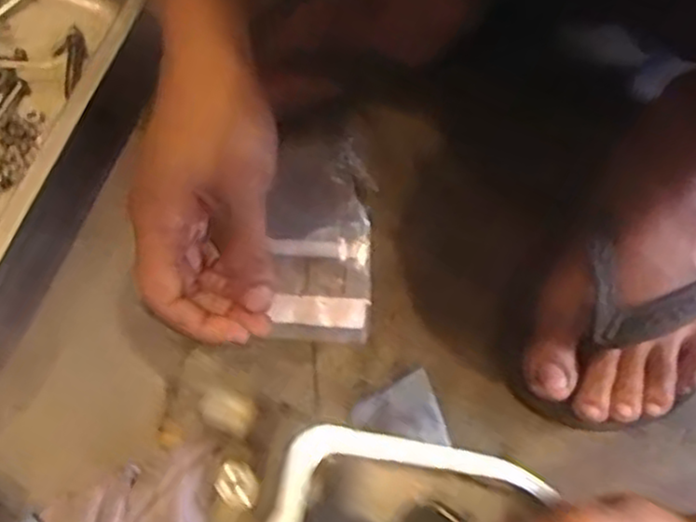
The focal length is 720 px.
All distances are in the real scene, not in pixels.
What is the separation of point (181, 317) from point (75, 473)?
0.147 metres

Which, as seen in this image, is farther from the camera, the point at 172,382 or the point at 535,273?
the point at 535,273

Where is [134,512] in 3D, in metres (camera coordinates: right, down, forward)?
(-0.115, 0.135, 0.374)

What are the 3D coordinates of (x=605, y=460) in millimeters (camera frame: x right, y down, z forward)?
(143, 114, 437)

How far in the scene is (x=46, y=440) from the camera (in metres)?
0.396

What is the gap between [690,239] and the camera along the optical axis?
0.429 meters

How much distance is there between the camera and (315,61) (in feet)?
1.480

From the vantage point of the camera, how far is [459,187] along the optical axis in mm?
487

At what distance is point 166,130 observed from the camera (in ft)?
0.987

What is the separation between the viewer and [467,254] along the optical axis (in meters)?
0.476

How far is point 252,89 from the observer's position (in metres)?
0.306

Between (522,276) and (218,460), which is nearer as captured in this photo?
(218,460)

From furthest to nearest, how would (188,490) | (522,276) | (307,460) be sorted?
(522,276), (188,490), (307,460)

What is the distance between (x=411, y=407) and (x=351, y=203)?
4.80 inches

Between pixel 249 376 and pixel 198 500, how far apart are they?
0.077 meters

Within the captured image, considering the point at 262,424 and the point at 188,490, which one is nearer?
the point at 262,424

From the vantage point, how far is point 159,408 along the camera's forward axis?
423 millimetres

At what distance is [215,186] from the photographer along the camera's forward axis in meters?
0.304

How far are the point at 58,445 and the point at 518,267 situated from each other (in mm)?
304

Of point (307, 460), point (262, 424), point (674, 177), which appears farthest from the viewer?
point (674, 177)

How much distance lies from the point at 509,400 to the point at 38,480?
0.912ft

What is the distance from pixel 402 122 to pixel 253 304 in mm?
205

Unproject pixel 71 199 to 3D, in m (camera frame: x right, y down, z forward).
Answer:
(-0.185, -0.041, 0.456)
